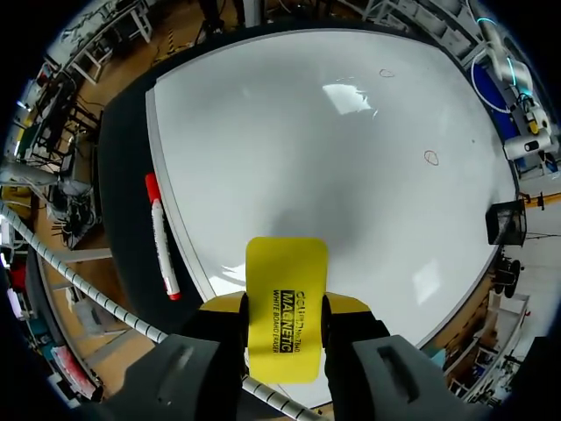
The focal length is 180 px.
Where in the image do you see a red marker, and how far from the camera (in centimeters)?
(162, 241), 17.2 centimeters

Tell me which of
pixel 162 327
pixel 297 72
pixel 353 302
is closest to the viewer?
pixel 353 302

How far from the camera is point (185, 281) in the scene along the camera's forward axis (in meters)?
0.177

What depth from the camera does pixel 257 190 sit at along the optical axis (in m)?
0.186

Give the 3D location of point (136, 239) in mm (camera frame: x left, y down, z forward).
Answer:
(188, 31, 176)

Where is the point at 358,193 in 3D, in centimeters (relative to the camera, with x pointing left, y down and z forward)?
(-8.0, -2.3, 19.1)

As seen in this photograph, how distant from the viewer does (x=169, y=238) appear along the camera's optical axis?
0.180 meters

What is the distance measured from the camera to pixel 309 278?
0.310ft

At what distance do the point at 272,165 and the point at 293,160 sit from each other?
2.3 centimetres

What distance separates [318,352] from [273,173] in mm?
164

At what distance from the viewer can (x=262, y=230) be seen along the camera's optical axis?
0.183 meters

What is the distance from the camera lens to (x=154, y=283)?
174 millimetres

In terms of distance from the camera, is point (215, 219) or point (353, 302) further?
point (215, 219)

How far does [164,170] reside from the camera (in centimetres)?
18.2

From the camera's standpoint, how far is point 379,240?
188mm

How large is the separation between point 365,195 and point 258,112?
157 millimetres

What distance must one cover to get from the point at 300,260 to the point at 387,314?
178 mm

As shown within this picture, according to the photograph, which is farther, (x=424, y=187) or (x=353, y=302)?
(x=424, y=187)

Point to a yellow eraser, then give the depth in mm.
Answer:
[287, 264], 96 mm
